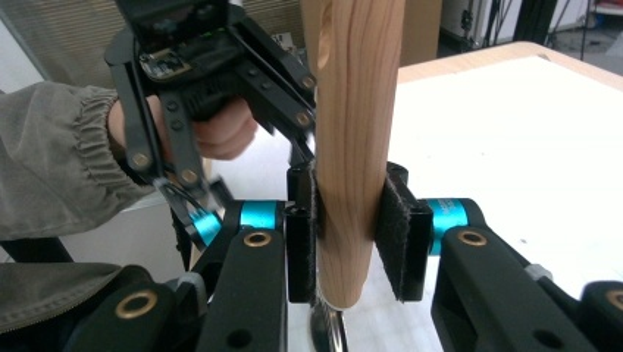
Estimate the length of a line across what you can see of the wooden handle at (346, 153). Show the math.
True span ≈ 1.9 cm
Opposite edges: (316, 152), (386, 155)
Span in the image = √((386 − 316)² + (155 − 152)²) = 70 px
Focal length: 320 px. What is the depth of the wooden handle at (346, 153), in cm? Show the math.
Distance from the camera = focal length × true span ÷ span in the image = 320 × 1.9 ÷ 70 = 8.7 cm
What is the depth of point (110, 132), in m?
0.23
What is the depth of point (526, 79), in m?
0.43
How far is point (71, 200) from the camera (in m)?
0.24
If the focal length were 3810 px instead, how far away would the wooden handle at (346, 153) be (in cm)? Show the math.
Distance from the camera = focal length × true span ÷ span in the image = 3810 × 1.9 ÷ 70 = 103.4 cm
